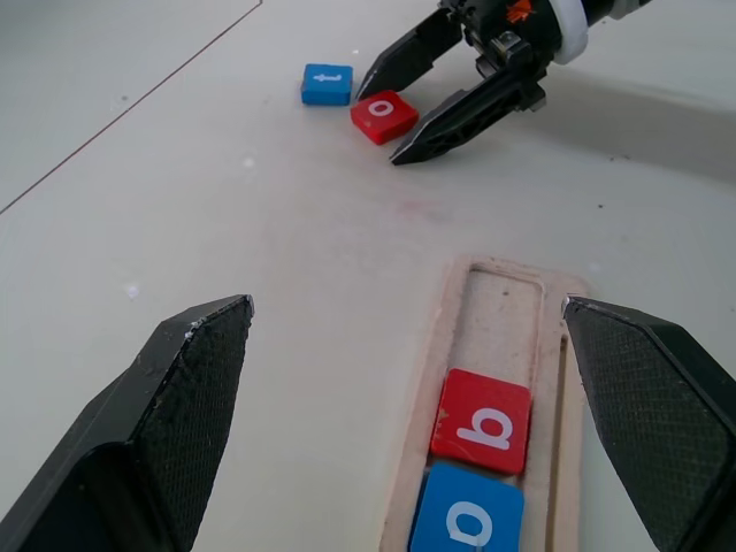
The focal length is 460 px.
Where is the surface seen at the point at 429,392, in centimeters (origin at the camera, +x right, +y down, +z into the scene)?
(2.3, 4.3, 17.0)

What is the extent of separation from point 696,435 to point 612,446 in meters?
0.022

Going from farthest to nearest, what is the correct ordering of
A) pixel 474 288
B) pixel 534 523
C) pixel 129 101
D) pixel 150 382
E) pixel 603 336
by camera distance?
pixel 129 101
pixel 474 288
pixel 534 523
pixel 603 336
pixel 150 382

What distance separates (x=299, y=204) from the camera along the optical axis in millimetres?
232

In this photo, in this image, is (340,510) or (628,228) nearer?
(340,510)

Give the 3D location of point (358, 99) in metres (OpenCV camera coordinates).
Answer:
(-0.006, -0.109, 0.278)

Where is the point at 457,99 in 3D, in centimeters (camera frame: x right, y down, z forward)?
(4.5, -9.0, 22.8)

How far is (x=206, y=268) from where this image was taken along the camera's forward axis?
21.1 cm

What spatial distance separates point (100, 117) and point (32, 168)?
0.051 meters

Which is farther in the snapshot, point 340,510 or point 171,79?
point 171,79

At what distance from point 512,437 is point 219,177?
19.2cm

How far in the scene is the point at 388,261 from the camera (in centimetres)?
21.1

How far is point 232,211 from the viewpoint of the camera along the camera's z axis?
0.231 metres

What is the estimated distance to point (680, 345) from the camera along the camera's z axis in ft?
0.231

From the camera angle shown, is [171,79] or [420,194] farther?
[171,79]

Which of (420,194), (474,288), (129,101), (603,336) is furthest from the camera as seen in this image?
(129,101)

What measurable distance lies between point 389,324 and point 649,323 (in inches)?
4.85

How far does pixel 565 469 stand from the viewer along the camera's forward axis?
0.500ft

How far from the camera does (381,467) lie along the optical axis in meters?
0.159

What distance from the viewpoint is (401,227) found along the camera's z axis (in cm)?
22.2

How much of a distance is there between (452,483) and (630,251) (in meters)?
0.138

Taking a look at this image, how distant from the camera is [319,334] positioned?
190 mm

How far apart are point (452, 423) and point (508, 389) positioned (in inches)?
0.97
